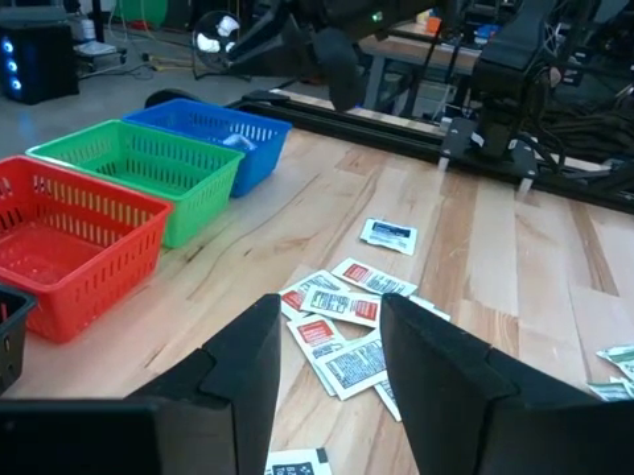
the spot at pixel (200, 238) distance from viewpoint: 370 millimetres
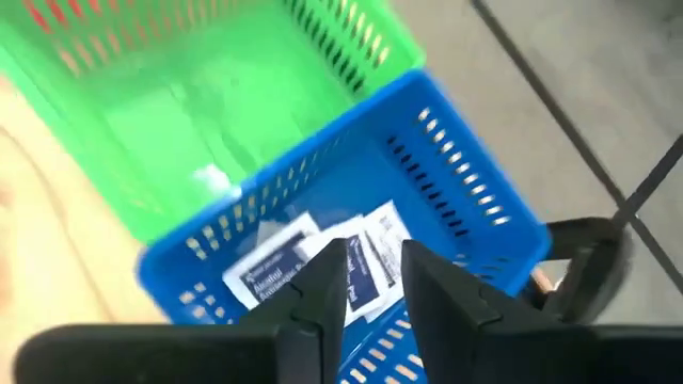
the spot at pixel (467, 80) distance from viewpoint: 1458 millimetres
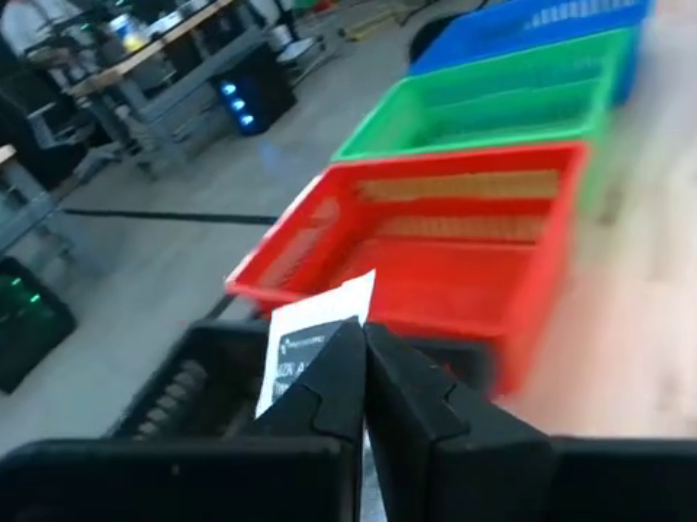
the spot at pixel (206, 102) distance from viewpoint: 3730 millimetres
